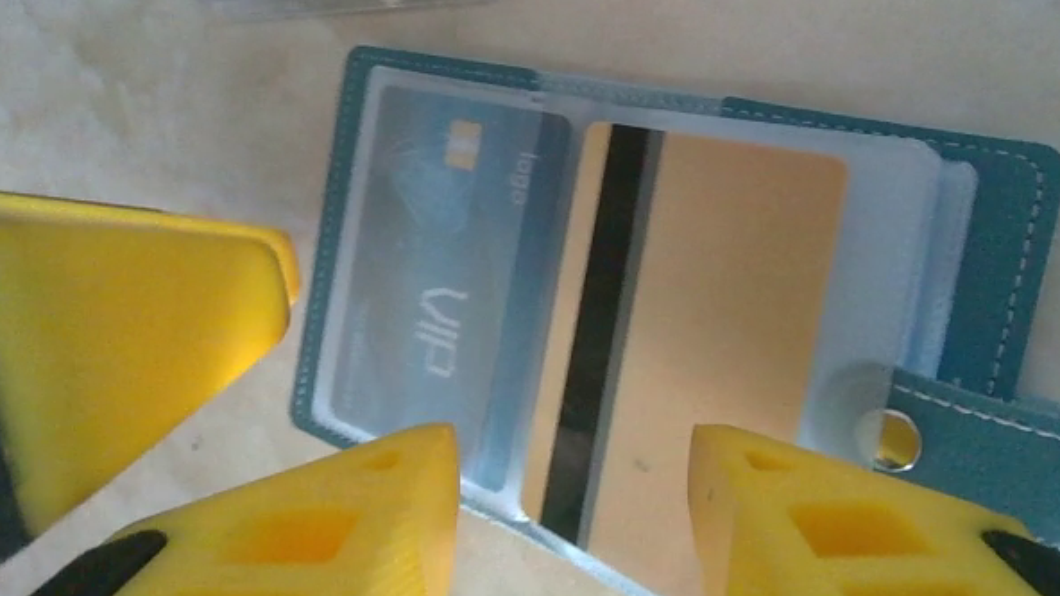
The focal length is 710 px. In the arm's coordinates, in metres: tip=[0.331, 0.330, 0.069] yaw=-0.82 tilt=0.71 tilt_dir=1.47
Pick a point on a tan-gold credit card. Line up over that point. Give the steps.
Tan-gold credit card: at (692, 289)
Going straight down, the gripper lands at: (687, 396)
Offset right in the picture ≈ 0.001 m
Offset up in the picture ≈ 0.021 m
Picture right, in the arm's axes = (cos(yaw), sin(yaw)) = (cos(-0.82), sin(-0.82)) = (0.682, -0.731)
Picture up, in the arm's axes = (-sin(yaw), cos(yaw)) = (0.731, 0.682)
Move = offset right × picture right + offset up × picture up = 0.001 × (0.682, -0.731) + 0.021 × (0.731, 0.682) = (0.016, 0.014) m
Goal = tip + move = (0.331, 0.330) + (0.016, 0.014) = (0.347, 0.344) m
Length of the move = √(0.016² + 0.014²) = 0.021 m
Already lined up (within 0.02 m)? 0.021 ≥ 0.02, so no
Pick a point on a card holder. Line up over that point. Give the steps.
Card holder: at (668, 167)
Going straight down, the gripper lands at: (687, 396)
Offset right in the picture ≈ -0.004 m
Offset up in the picture ≈ 0.043 m
Picture right, in the arm's axes = (cos(yaw), sin(yaw)) = (cos(-0.82), sin(-0.82)) = (0.682, -0.731)
Picture up, in the arm's axes = (-sin(yaw), cos(yaw)) = (0.731, 0.682)
Move = offset right × picture right + offset up × picture up = -0.004 × (0.682, -0.731) + 0.043 × (0.731, 0.682) = (0.029, 0.032) m
Goal = tip + move = (0.331, 0.330) + (0.029, 0.032) = (0.360, 0.362) m
Length of the move = √(0.029² + 0.032²) = 0.043 m
Already lined up (within 0.02 m)? 0.043 ≥ 0.02, so no
